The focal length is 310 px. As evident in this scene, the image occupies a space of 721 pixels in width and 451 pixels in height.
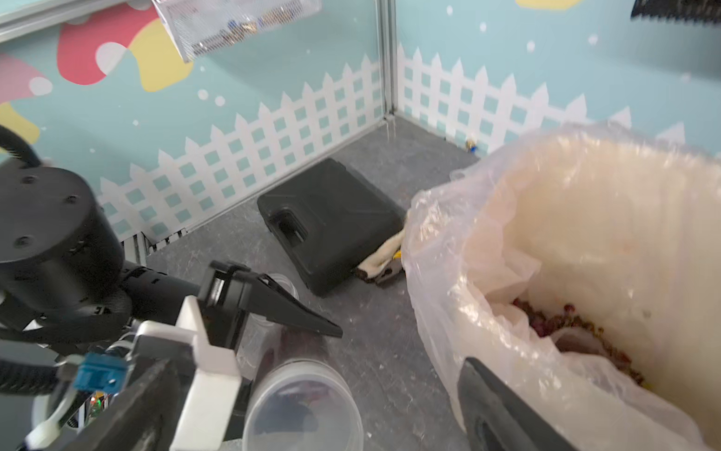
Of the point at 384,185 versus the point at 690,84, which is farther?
the point at 384,185

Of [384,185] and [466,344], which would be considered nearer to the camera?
[466,344]

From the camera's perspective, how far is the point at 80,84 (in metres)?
0.47

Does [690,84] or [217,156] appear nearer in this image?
[690,84]

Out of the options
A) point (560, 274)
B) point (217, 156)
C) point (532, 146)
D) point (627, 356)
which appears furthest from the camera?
point (217, 156)

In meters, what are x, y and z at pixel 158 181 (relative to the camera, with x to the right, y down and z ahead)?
(-0.448, -0.091, 0.633)

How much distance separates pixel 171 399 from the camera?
0.08 metres

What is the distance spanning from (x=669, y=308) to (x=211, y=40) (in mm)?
629

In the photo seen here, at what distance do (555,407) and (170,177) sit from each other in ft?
2.38

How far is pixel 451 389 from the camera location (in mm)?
243

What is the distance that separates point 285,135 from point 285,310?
0.64 meters

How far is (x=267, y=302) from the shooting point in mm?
204

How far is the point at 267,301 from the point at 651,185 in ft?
1.05

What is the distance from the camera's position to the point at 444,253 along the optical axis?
0.739ft

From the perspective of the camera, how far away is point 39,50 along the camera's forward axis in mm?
416

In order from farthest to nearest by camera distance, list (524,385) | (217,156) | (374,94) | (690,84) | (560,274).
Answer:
(374,94) → (217,156) → (690,84) → (560,274) → (524,385)

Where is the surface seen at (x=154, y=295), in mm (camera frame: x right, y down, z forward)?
(-142, 45, 201)

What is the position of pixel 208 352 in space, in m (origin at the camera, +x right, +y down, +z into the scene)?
(-0.071, 0.054, 0.139)

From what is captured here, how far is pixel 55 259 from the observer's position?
0.14 metres

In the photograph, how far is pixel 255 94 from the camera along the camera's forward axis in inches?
26.33

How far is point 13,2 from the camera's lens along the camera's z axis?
1.225ft

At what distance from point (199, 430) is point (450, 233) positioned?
18.4 cm
